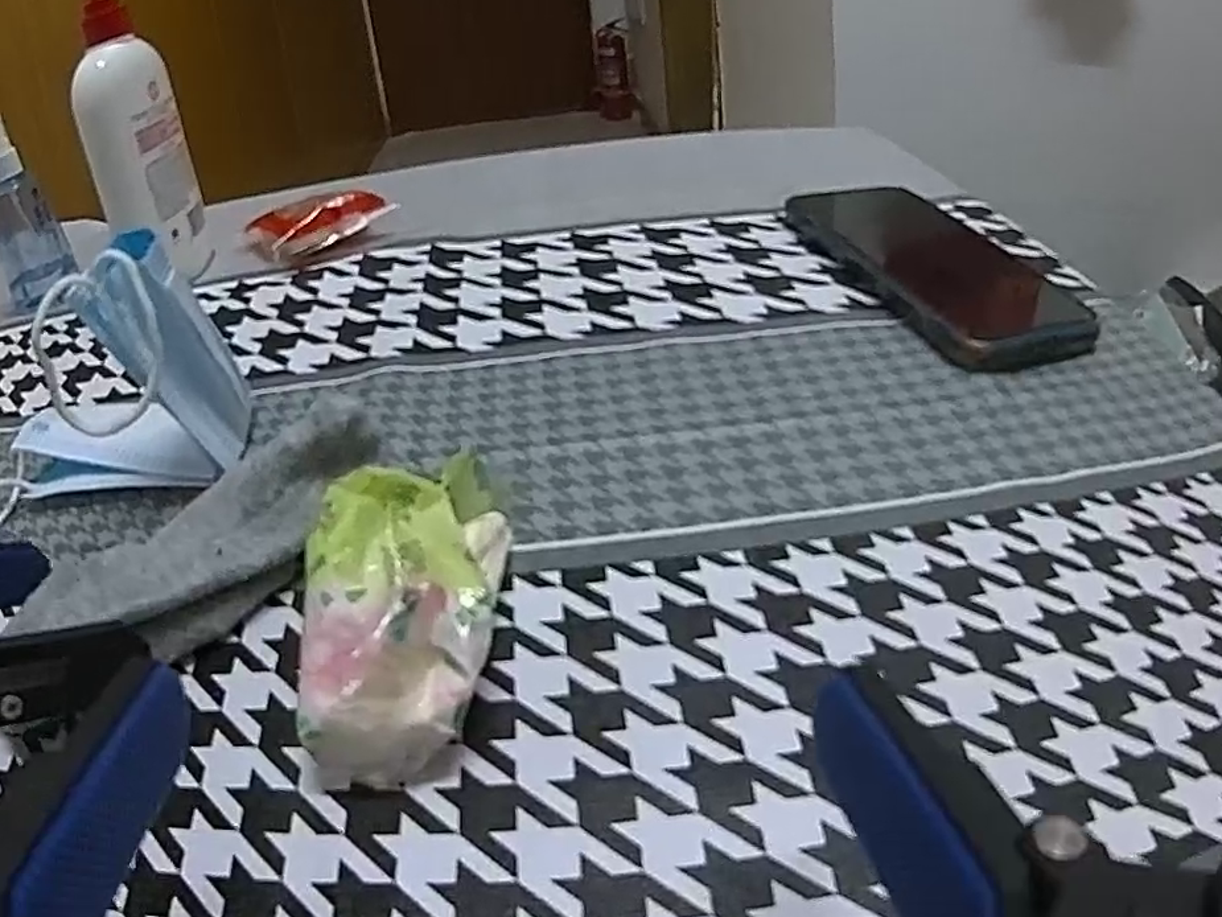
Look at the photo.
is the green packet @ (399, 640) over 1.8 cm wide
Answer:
Yes
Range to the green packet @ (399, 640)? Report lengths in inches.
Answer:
Approximately 6.4 in.
